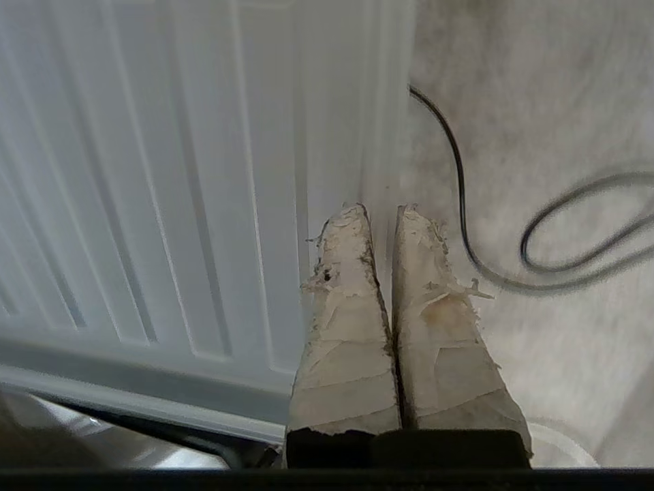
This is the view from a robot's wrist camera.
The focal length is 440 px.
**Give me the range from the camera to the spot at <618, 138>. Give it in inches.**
It's roughly 17.9 inches from the lens.

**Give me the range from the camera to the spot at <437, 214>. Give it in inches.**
It's roughly 19.5 inches from the lens.

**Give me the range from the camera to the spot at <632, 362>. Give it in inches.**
It's roughly 23.2 inches from the lens.

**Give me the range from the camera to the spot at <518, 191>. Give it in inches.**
It's roughly 18.9 inches from the lens.

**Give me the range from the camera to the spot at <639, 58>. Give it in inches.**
It's roughly 16.7 inches from the lens.

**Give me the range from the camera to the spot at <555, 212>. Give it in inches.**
It's roughly 19.3 inches from the lens.

